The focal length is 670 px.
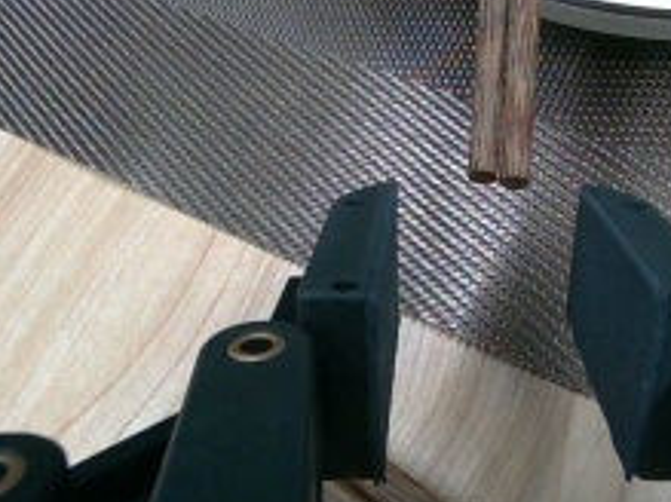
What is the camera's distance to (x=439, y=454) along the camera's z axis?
0.395 ft

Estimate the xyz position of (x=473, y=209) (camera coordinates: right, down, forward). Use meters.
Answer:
(0.029, -0.009, 0.136)

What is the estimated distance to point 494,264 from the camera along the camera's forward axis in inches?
5.11

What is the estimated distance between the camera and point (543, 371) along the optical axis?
0.120m

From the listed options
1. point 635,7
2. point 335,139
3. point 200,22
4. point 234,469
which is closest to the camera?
point 234,469

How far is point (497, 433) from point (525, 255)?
0.035 metres

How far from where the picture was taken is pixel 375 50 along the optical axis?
0.518ft

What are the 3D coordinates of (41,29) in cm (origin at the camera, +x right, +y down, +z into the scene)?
(-8.0, -6.2, 19.3)

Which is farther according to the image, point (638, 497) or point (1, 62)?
point (1, 62)

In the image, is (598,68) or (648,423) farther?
(598,68)

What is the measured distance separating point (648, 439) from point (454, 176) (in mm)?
75

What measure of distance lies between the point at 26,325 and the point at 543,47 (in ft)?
0.429

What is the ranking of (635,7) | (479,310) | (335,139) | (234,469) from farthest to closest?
1. (335,139)
2. (479,310)
3. (635,7)
4. (234,469)

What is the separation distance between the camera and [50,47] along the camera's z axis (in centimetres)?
18.9

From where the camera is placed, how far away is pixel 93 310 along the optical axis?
15.3 centimetres

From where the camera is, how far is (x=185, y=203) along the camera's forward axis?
0.514 ft

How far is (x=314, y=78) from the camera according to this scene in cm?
16.0

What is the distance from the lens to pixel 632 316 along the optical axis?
0.077 meters

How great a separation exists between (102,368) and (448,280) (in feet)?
0.244

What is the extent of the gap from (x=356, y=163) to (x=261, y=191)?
22 millimetres

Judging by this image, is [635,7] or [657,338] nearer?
[657,338]

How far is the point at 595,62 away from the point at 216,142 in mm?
89

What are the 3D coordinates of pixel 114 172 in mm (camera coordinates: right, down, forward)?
(-51, -19, 165)
